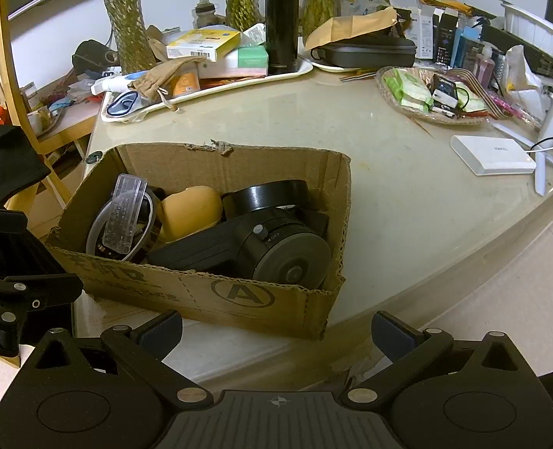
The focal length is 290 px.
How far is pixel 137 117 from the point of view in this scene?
43.9 centimetres

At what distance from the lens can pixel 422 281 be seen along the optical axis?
0.240 m

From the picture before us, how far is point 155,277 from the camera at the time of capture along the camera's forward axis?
0.547 ft

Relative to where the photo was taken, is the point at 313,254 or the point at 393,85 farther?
the point at 393,85

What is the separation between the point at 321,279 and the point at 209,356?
0.346 feet

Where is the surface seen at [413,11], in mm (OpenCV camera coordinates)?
(351, -562, 539)

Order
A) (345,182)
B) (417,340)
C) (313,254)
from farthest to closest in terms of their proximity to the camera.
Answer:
1. (345,182)
2. (313,254)
3. (417,340)

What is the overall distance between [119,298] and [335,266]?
0.597ft

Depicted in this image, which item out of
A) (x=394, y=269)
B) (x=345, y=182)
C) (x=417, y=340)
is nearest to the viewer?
(x=417, y=340)

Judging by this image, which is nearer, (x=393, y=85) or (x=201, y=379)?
(x=201, y=379)

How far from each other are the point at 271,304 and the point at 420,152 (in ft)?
1.069

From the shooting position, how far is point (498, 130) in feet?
1.378

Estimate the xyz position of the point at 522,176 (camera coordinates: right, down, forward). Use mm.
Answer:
(400, -86, 341)

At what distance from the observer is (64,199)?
0.627m

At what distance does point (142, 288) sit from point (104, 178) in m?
0.135

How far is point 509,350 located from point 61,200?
856mm

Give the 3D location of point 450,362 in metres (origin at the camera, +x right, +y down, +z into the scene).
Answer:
(0.055, 0.043, 0.072)

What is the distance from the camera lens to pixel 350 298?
0.232 meters

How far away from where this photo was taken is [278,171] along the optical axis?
0.835ft

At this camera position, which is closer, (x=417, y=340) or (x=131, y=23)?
(x=417, y=340)

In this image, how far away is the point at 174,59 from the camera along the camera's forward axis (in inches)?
17.14

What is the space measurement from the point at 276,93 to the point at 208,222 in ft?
1.109

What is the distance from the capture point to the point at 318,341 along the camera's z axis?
0.215 metres
